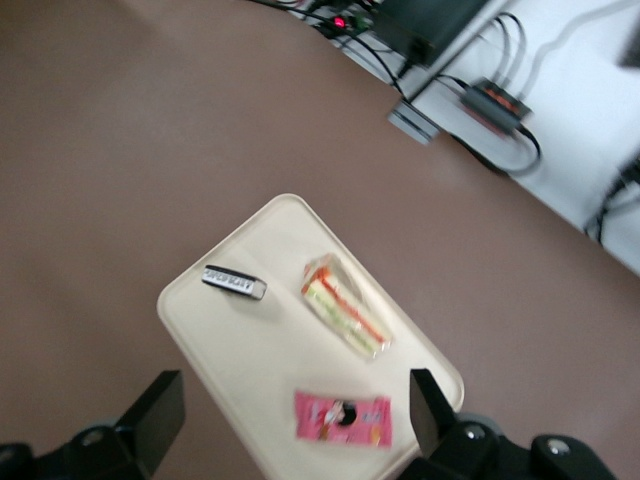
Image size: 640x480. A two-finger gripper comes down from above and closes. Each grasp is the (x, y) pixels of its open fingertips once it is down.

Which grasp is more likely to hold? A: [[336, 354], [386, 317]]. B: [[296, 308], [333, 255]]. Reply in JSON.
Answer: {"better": "B", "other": "slips"}

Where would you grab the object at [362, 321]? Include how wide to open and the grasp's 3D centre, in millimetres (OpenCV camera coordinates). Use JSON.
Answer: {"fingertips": [[302, 315], [355, 273]], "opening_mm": 81, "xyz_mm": [5, 65, 465]}

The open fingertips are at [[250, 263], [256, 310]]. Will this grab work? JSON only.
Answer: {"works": true}

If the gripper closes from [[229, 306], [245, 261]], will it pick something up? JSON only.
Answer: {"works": true}

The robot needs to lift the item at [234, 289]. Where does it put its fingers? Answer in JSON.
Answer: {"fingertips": [[230, 300], [241, 266]]}

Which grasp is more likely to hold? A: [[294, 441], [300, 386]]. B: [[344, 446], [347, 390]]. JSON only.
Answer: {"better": "B", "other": "off_balance"}

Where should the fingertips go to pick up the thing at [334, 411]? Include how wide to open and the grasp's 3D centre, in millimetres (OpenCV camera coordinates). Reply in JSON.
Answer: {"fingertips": [[341, 446], [343, 389]], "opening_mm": 69, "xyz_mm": [23, 227, 493]}

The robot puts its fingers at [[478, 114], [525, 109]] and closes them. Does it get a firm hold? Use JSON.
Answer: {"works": false, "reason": "too_narrow"}

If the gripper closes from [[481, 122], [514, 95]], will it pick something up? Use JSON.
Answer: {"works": true}

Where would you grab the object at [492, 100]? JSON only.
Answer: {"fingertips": [[479, 124], [510, 91]]}

